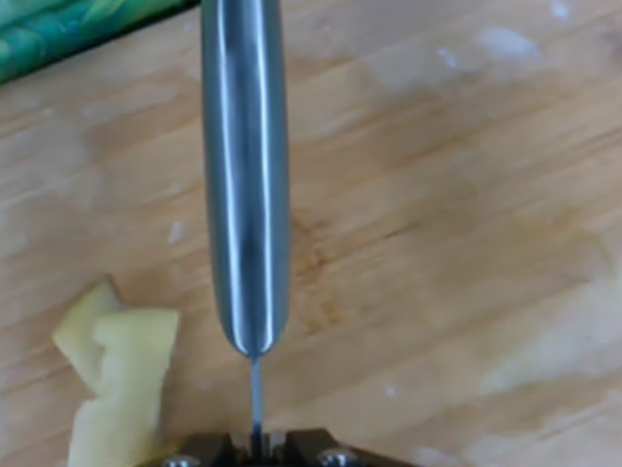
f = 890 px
Say the depth of point x=615, y=150. In inches, please. Round it. 12 inches.
Any idea how far point x=322, y=233 is from point x=529, y=388? In inches, please. Round it. 3 inches.
5 inches: is point x=529, y=388 farther than that from the camera? (Y/N) Y.
